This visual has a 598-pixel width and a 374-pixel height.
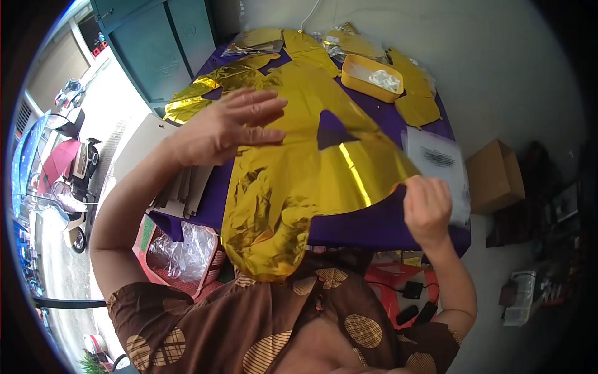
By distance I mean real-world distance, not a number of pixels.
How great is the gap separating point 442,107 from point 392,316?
850mm

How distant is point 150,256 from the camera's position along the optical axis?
72.3cm

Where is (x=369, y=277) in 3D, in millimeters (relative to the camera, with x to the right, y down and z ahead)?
(307, 416, 762)

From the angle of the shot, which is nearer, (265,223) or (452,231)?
(265,223)

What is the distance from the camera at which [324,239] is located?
38.0cm

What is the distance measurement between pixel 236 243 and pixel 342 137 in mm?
211

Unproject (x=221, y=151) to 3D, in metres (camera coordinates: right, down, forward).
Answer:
(-0.099, -0.042, 0.217)

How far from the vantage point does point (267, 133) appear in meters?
0.237

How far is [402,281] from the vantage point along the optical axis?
655mm

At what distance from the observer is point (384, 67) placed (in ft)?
1.625

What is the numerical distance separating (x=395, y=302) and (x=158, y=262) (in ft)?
3.779

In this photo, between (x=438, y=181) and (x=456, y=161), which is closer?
(x=438, y=181)

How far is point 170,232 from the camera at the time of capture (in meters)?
0.502

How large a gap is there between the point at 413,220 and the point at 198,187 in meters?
0.409

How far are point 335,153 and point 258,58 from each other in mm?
515

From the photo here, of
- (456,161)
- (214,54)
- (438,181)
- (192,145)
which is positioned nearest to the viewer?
(192,145)

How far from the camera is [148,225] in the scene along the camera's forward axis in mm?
1068

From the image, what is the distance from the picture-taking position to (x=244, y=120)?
22.5cm

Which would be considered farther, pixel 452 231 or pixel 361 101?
pixel 361 101

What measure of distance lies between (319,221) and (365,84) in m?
0.398

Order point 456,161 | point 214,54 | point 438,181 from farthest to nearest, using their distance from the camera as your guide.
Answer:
point 214,54 > point 456,161 > point 438,181

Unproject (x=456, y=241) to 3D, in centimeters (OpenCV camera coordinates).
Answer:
(39.6, 14.3, 35.6)

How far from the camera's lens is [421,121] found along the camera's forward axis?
0.478m
